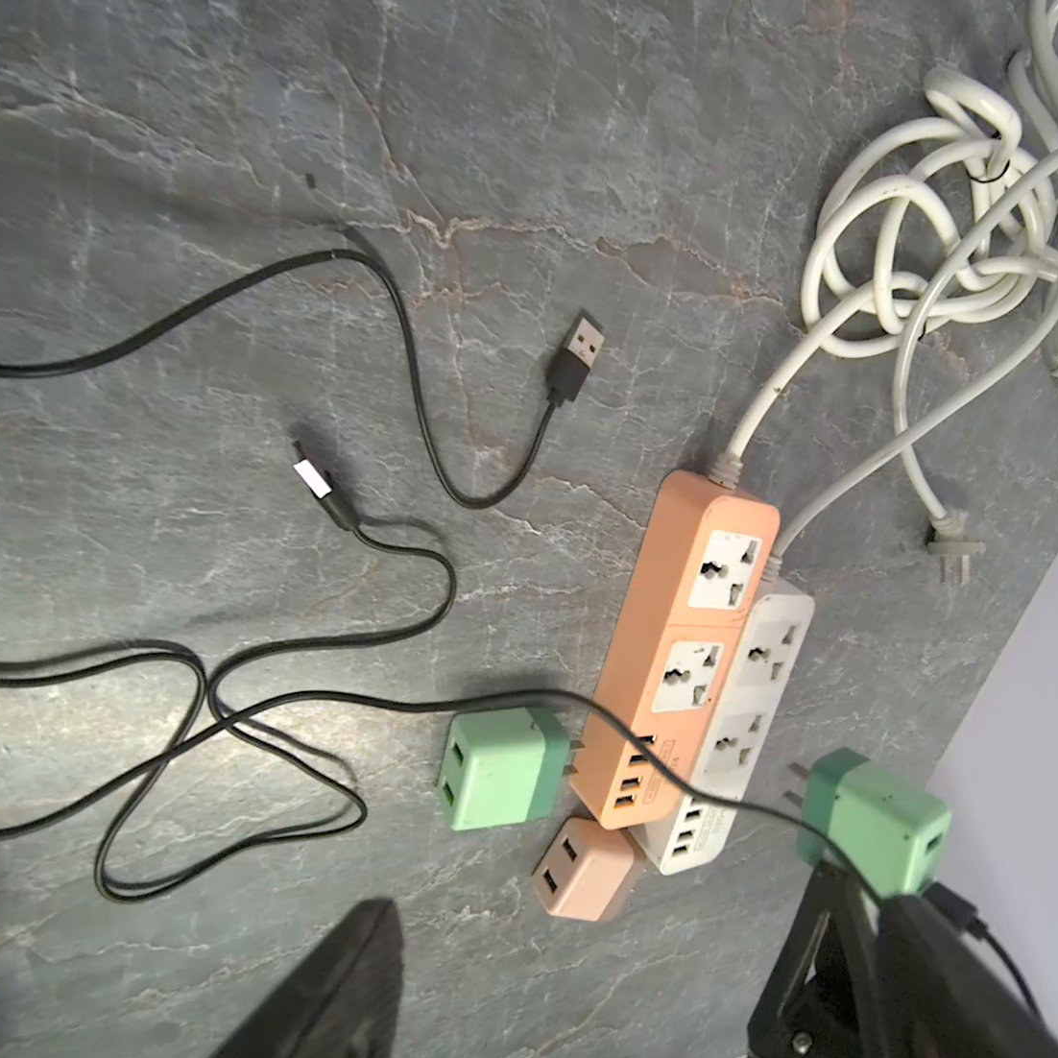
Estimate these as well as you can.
To grasp the adapter, what opening width is needed?
3.5 cm
i need the depth for the adapter
23.4 cm
At what distance from the camera does the white power strip appear?
33.4 cm
